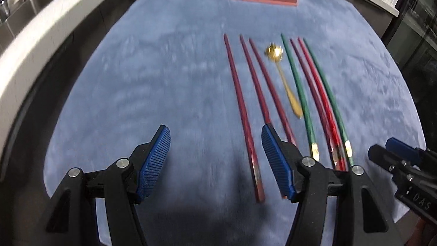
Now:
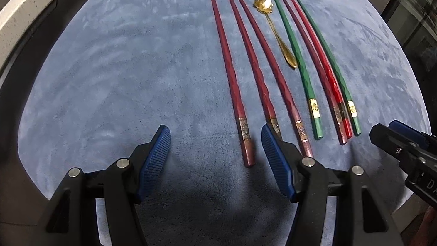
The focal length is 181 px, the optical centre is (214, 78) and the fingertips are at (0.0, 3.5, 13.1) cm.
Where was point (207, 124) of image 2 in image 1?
[227, 170]
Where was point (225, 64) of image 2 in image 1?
[241, 116]
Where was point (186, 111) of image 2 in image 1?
[210, 159]
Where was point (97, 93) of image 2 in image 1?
[127, 140]
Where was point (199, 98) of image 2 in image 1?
[220, 149]
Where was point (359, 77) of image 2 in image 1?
[358, 116]
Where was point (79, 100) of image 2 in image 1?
[109, 146]
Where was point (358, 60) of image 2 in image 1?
[358, 99]
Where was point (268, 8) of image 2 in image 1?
[278, 56]
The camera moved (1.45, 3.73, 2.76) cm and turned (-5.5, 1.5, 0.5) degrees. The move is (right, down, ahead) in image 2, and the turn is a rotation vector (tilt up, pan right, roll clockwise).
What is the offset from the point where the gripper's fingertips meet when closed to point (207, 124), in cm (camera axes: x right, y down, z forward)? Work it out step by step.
In image 1: (227, 170)
Lens distortion: too large to triangulate
Estimated depth ≈ 14.2 cm
Right of the camera = (x - centre x) · depth / focal length = (207 - 214) · 14.2 / 181 = -0.5 cm
Down from the camera = (y - centre y) · depth / focal length = (124 - 78) · 14.2 / 181 = 3.6 cm
From the fingertips = (right, down, depth) - fingertips = (-0.5, 3.6, 14.2) - (0.0, 3.5, 13.1) = (-0.5, 0.1, 1.1) cm
Would the fingertips close on that exact spot? maybe
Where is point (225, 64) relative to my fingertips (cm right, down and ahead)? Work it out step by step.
In image 1: (241, 116)
Lens distortion: small
Without the rotation = (241, 116) rotated by (5.5, -1.5, -0.5) degrees = (236, 98)
Disparity in y = 98 - 64 = 34 px
Pixels from centre = 98 - 78 = 20 px
Depth = (focal length · move down - pixels from centre · move ahead) / disparity = (181 · 3.73 - 20 · 2.76) / 34 = (675.13 - 55.2) / 34 = 619.93 / 34 = 18.2 cm
Right of the camera = (x - centre x) · depth / focal length = (225 - 214) · 18.2 / 181 = 1.1 cm
Down from the camera = (y - centre y) · depth / focal length = (64 - 78) · 18.2 / 181 = -1.4 cm
From the fingertips = (right, down, depth) - fingertips = (1.1, -1.4, 18.2) - (0.0, 3.5, 13.1) = (1.1, -4.9, 5.1) cm
Would the fingertips close on that exact spot? no
